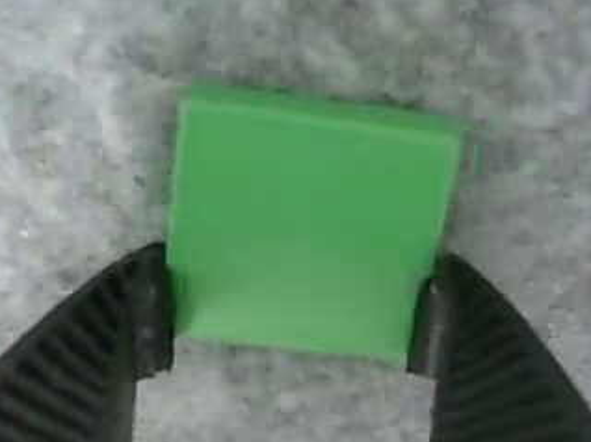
the green square width across: 4 cm
